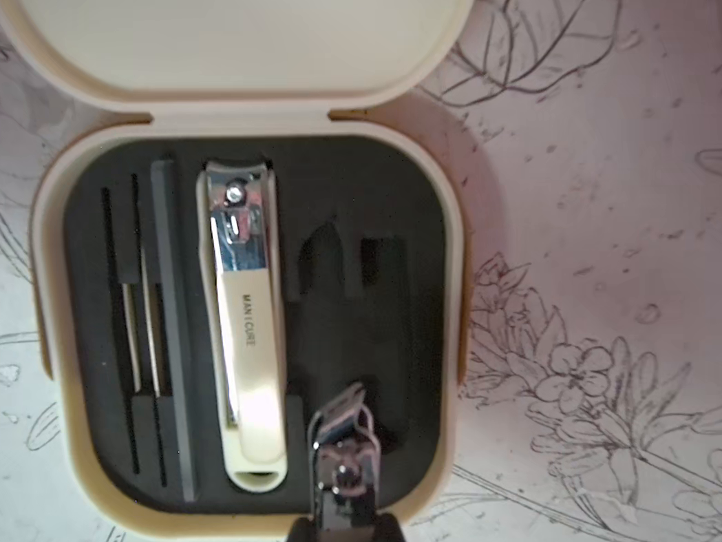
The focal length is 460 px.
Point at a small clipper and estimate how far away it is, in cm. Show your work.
Position in the image: (236, 191)
Edges: (235, 166), (254, 492)
Span in pixels = sqrt((254 - 235)^2 + (492 - 166)^2) = 327 px
True span: about 8.7 cm
Distance = focal length * true span / span in pixels = 460 * 8.7 / 327 = 12.2 cm
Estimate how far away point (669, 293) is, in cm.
13.4
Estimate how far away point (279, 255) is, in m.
0.120
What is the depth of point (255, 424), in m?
0.127
